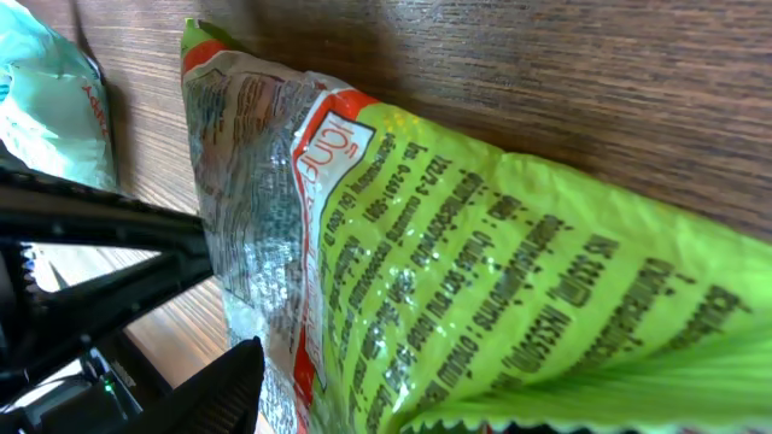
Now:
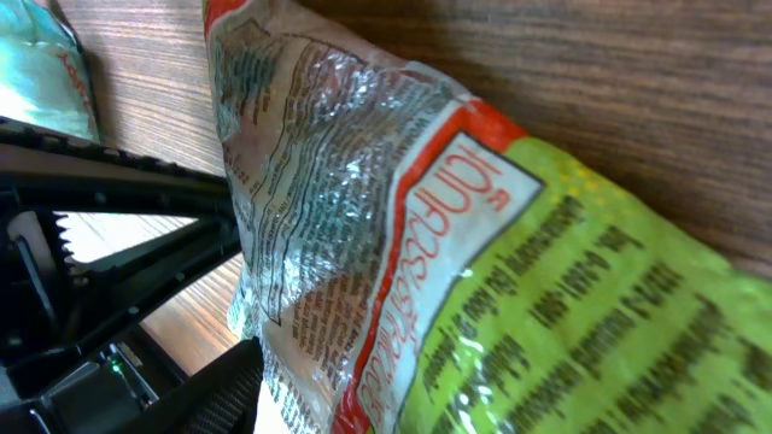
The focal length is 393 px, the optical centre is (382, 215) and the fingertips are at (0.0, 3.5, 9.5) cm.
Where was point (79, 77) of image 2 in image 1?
[99, 107]
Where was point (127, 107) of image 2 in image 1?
[145, 139]
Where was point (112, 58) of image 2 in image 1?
[135, 93]
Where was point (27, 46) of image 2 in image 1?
[53, 78]
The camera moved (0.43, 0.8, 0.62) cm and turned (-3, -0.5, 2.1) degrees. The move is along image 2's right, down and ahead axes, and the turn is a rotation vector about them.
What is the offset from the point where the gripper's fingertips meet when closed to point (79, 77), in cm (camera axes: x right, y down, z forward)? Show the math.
Same point in image 1: (99, 107)
Lens distortion: small
Corrected for the turn = (99, 107) rotated by (3, 0.5, -2.1) degrees = (96, 96)
Parallax in y = 96 - 77 = 19 px
Pixels from centre = 96 - 215 = -119 px
Depth = (focal length * move down - pixels from centre * move ahead) / parallax = (393 * 0.8 - (-119) * 0.62) / 19 = (314.4 - (-73.78)) / 19 = 388.18 / 19 = 20.4 cm
Right of the camera ~ -16.0 cm
Down from the camera ~ -7.3 cm
From the fingertips = (right, down, depth) - fingertips = (-16.0, -7.3, 20.4) - (0.0, 3.5, 9.5) = (-16.0, -10.8, 10.9) cm
Would closing now pinch that exact spot? no
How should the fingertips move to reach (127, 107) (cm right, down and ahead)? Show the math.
Same point in image 1: (145, 139)
Lens distortion: small
Corrected for the turn = (145, 139) rotated by (3, 0.5, -2.1) degrees = (144, 127)
Parallax in y = 127 - 107 = 20 px
Pixels from centre = 127 - 215 = -88 px
Depth = (focal length * move down - pixels from centre * move ahead) / parallax = (393 * 0.8 - (-88) * 0.62) / 20 = (314.4 - (-54.56)) / 20 = 368.96 / 20 = 18.4 cm
Right of the camera ~ -12.1 cm
Down from the camera ~ -5.1 cm
From the fingertips = (right, down, depth) - fingertips = (-12.1, -5.1, 18.4) - (0.0, 3.5, 9.5) = (-12.1, -8.6, 8.9) cm
Would closing now pinch that exact spot? no
